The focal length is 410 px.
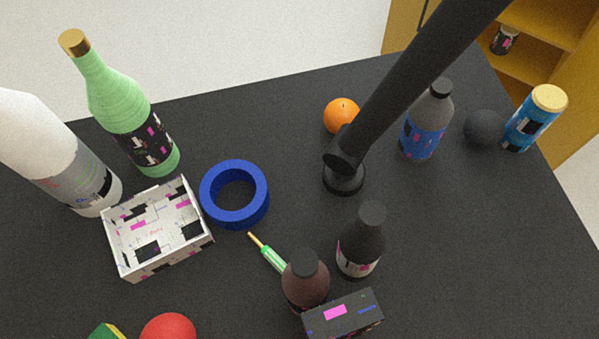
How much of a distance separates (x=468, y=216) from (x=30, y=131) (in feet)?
2.118

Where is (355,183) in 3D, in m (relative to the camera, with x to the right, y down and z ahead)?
(0.093, 0.023, 0.671)

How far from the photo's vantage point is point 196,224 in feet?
2.238

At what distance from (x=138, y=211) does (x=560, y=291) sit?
2.250 ft

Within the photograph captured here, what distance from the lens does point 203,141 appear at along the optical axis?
29.79 inches

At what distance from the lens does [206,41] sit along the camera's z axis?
81.04 inches

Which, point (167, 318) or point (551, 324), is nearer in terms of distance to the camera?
point (167, 318)

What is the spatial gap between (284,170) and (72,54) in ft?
1.214

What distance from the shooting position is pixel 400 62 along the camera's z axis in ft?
1.307

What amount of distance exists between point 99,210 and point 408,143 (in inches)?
20.82

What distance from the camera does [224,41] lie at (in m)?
2.054

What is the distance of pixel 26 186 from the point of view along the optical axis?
72.7cm

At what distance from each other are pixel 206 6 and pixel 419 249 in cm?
193.7

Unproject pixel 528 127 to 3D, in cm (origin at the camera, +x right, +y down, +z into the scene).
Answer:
(36.7, -6.8, 65.5)

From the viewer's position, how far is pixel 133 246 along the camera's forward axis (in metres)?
0.668

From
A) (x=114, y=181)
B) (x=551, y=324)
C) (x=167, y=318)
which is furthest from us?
(x=114, y=181)

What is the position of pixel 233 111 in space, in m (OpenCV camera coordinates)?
(-0.127, -0.112, 0.785)

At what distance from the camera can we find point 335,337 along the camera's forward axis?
17.18 inches

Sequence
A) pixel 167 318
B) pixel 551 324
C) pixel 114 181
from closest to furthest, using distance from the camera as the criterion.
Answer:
pixel 167 318 → pixel 551 324 → pixel 114 181

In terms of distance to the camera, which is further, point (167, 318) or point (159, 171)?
point (159, 171)

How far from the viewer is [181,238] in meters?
0.672

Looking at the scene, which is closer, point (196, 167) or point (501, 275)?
point (501, 275)

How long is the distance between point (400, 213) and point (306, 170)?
0.178m
